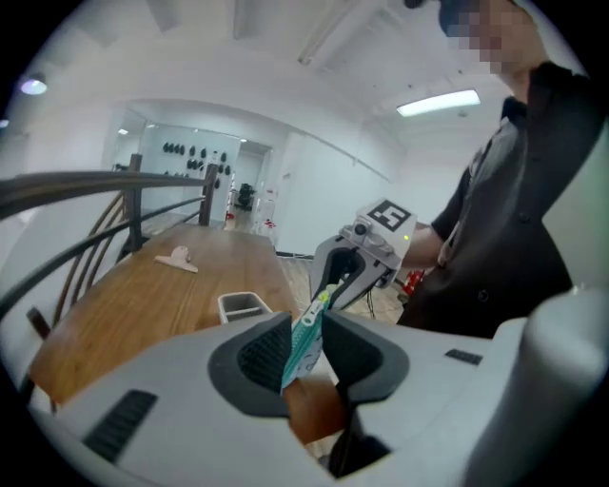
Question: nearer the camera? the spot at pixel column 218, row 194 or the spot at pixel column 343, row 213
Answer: Closer: the spot at pixel column 343, row 213

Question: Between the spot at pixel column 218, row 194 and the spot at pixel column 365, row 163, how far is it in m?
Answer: Looks like 3.63 meters.

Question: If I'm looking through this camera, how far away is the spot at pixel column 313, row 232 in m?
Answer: I'd estimate 2.61 meters.

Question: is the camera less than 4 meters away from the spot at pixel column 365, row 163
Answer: Yes

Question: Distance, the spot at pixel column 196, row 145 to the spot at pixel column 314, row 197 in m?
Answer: It's about 3.40 meters.

